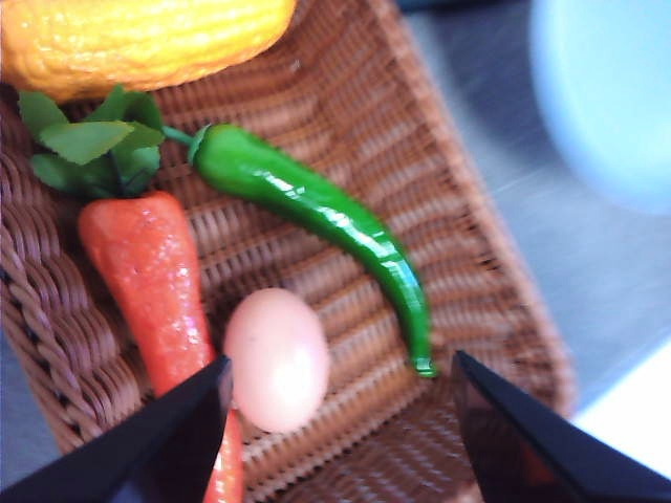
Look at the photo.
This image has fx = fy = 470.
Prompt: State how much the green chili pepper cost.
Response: I can't tell the chili pepper's price from the photo.

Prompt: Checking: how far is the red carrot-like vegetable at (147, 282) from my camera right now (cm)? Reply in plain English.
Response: The range from the camera to the red carrot-like vegetable at (147, 282) is 18.3 cm.

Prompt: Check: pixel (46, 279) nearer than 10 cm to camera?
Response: No.

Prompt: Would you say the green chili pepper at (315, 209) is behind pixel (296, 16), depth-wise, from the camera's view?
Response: No.

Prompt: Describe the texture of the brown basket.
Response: woven, wicker-like

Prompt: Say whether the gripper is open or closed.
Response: open

